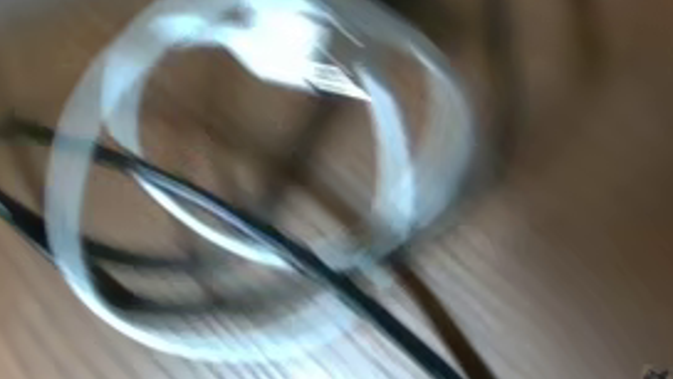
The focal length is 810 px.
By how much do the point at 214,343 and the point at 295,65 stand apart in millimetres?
72

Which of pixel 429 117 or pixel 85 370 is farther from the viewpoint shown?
pixel 85 370

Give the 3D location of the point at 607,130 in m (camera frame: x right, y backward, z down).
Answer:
(0.053, -0.170, -0.012)

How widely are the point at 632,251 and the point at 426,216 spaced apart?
0.041 m

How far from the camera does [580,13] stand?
0.173 metres

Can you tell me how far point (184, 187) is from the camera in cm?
20.6

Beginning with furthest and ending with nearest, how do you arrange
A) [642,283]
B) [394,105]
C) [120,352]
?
[120,352] > [394,105] > [642,283]

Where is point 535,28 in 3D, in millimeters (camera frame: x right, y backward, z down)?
(40, -176, -34)

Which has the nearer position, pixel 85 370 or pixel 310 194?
pixel 310 194

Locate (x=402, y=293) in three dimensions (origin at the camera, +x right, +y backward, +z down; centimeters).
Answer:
(1.4, -18.3, 2.3)

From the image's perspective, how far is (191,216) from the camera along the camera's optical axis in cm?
20.5

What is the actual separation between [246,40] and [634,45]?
0.288 ft

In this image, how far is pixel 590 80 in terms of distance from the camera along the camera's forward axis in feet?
0.562

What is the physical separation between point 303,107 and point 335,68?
0.040ft

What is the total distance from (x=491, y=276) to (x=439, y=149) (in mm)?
29

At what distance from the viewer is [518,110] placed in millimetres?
176

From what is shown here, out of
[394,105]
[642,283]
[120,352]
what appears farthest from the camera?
[120,352]

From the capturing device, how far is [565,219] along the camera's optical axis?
0.171 meters

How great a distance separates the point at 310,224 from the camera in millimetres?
192

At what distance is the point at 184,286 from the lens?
8.04 inches

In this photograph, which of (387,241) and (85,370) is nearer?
(387,241)

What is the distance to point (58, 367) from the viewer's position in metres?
0.219

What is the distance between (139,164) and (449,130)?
0.273ft
